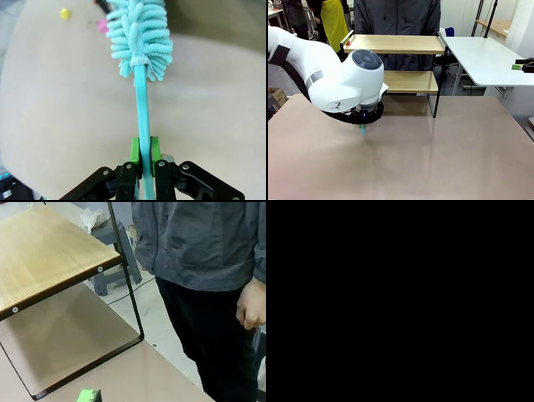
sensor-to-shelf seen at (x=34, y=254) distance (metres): 0.56
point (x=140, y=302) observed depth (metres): 2.22
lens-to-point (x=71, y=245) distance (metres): 0.56
